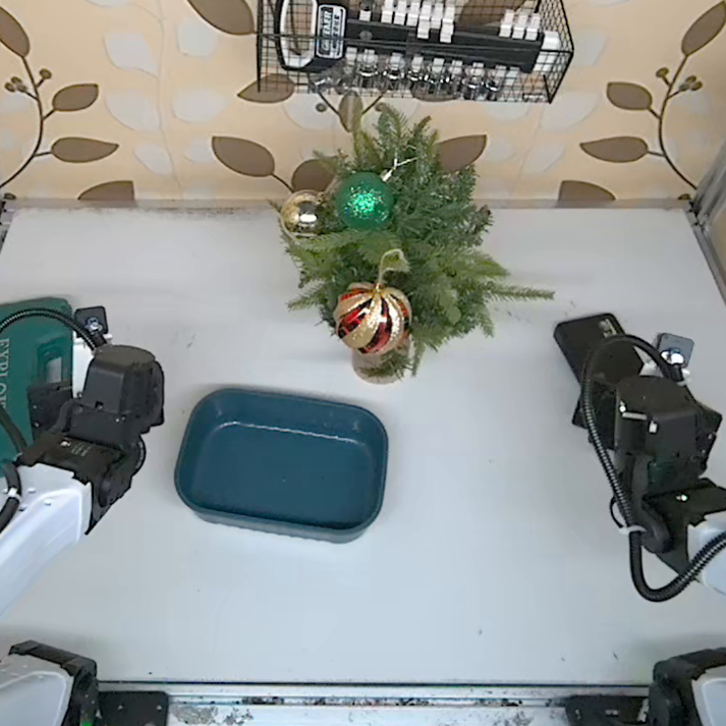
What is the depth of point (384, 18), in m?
0.848
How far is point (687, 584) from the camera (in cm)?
58.3
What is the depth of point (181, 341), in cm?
106.5
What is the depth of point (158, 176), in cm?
123.4
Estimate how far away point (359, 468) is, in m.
0.943
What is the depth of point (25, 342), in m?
1.004
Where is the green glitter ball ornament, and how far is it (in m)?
(366, 201), 0.718 m
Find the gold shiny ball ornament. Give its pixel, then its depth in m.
(303, 214), 0.799 m
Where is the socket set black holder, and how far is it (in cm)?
(315, 29), 86.8 cm
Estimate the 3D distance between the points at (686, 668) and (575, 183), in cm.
78.1
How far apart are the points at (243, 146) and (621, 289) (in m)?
0.617
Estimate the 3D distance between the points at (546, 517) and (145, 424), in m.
0.484
